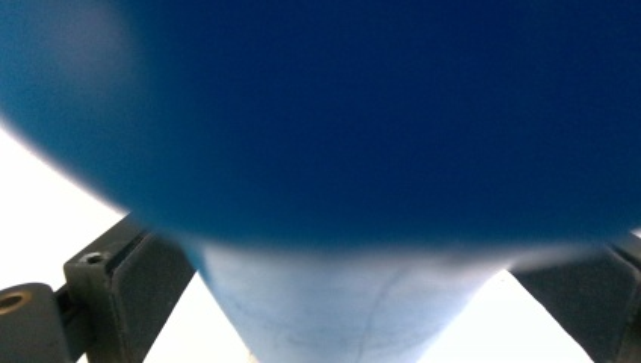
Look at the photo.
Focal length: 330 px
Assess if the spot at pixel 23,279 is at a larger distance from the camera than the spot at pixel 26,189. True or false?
False
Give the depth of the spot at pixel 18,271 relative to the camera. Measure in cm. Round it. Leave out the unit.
17
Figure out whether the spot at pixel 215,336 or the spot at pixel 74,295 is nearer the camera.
spot at pixel 74,295
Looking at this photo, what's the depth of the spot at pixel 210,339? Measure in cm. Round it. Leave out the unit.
15
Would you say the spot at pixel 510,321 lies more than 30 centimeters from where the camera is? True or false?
False
